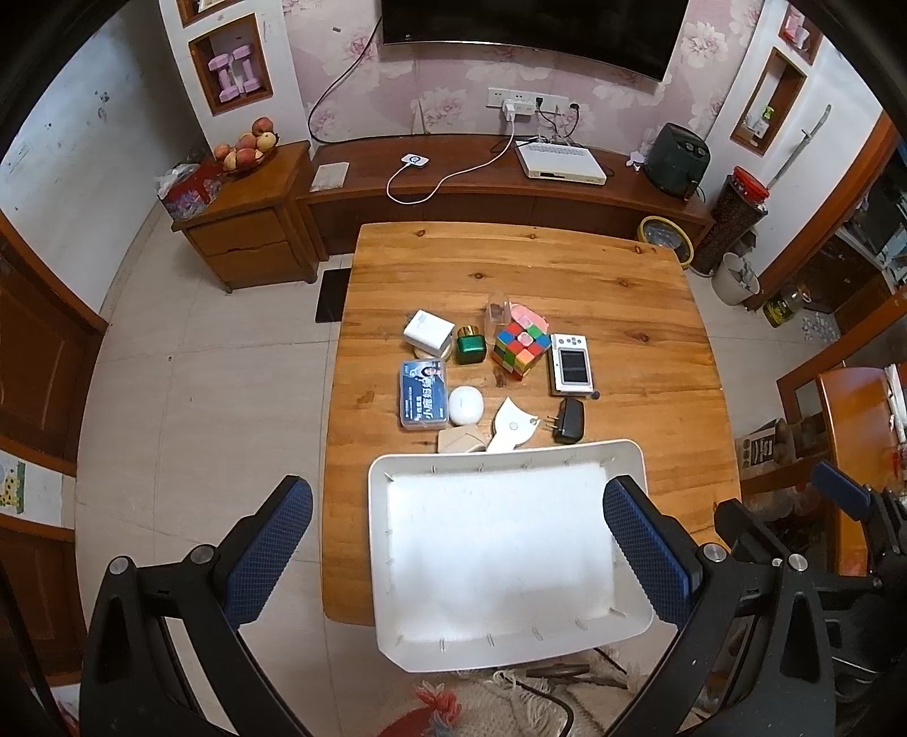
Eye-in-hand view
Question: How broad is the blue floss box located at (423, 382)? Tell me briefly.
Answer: Just about 5.8 centimetres.

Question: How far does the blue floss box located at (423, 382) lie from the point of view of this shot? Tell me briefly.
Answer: About 43.6 centimetres.

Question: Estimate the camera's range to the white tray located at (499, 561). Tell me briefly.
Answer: Around 38.4 centimetres.

